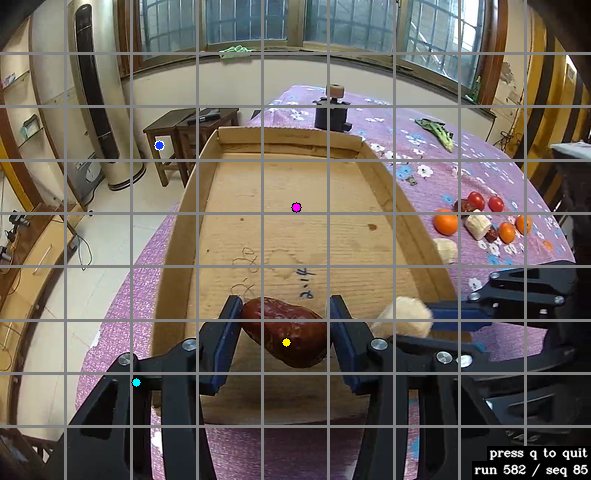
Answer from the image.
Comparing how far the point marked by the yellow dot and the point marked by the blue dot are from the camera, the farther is the point marked by the blue dot.
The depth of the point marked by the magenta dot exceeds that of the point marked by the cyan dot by 6.7 inches.
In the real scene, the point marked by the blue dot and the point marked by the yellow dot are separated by 66.8 inches, point to point.
